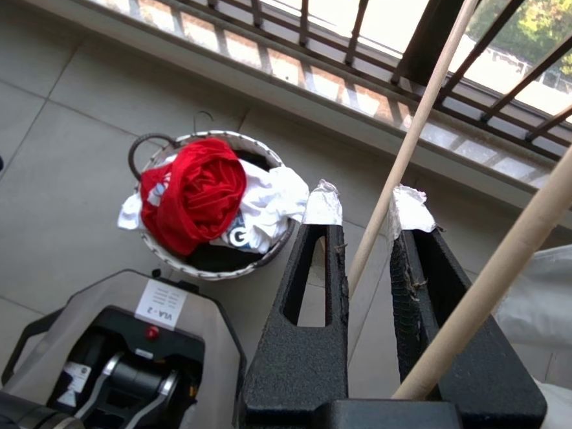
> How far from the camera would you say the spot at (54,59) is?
Depth: 139.6 centimetres.
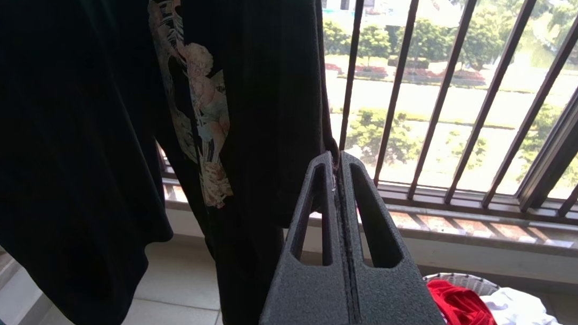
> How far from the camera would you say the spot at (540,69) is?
Depth: 87.4 centimetres.
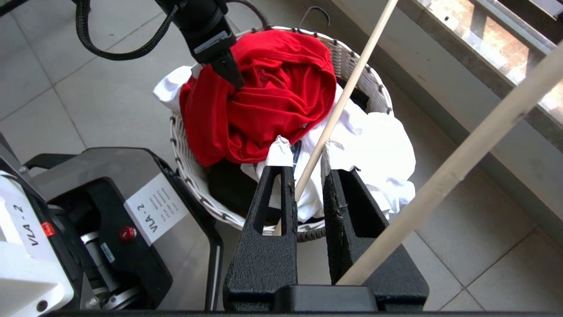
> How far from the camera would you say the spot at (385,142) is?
Depth: 38.3 centimetres.
